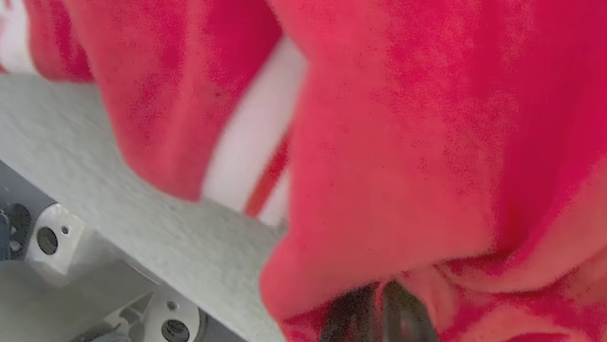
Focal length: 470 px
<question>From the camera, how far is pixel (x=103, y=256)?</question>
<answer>around 35.6cm</answer>
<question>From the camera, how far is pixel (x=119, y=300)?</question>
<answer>around 32.8cm</answer>
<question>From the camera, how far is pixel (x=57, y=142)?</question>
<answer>around 14.9cm</answer>
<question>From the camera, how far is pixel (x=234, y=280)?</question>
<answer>around 14.2cm</answer>
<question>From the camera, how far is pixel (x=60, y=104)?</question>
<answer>around 14.4cm</answer>
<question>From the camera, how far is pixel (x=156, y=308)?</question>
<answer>around 34.5cm</answer>
